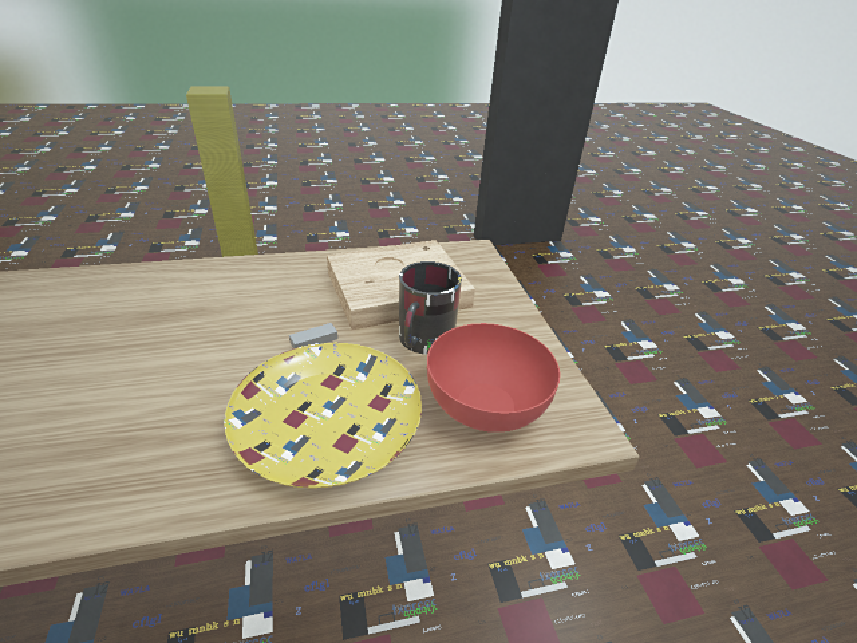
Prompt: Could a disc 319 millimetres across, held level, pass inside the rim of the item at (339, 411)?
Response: No.

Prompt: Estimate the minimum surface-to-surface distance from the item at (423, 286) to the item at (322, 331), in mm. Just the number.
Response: 89

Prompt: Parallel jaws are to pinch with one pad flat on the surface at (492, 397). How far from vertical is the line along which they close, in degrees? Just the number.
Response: 0

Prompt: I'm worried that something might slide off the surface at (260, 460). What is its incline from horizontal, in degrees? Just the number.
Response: 27

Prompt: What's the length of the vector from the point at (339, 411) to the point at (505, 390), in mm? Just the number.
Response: 218

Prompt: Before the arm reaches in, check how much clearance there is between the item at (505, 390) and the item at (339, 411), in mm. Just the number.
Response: 16

